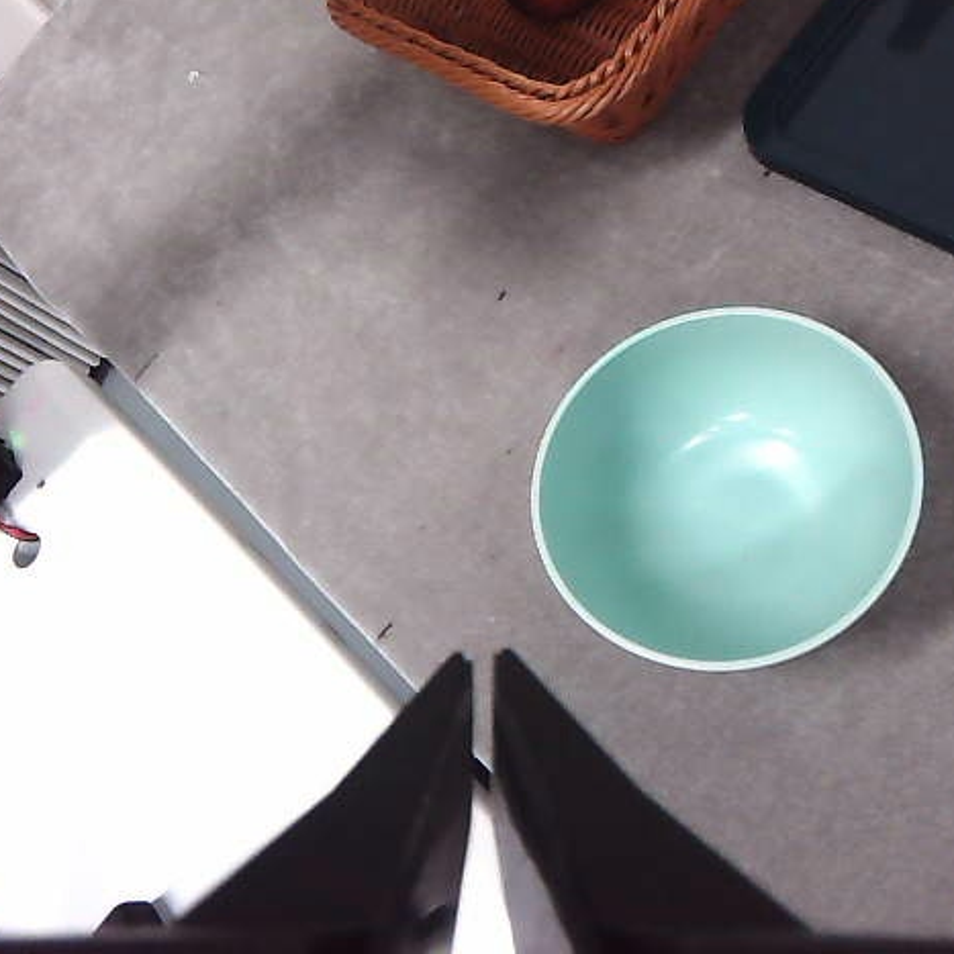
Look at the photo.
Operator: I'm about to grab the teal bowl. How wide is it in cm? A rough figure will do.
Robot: About 12 cm.
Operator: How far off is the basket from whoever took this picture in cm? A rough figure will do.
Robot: About 35 cm.
